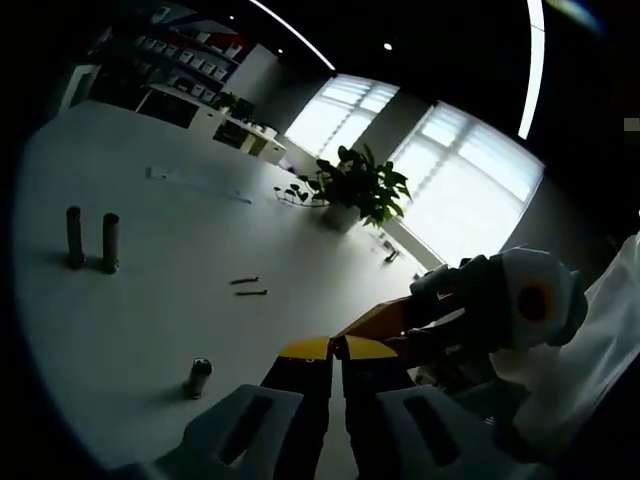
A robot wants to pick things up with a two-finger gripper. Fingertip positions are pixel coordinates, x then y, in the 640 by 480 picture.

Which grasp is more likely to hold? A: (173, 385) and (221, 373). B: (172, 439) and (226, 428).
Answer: A

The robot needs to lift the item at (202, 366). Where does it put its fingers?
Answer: [[176, 366], [218, 390]]

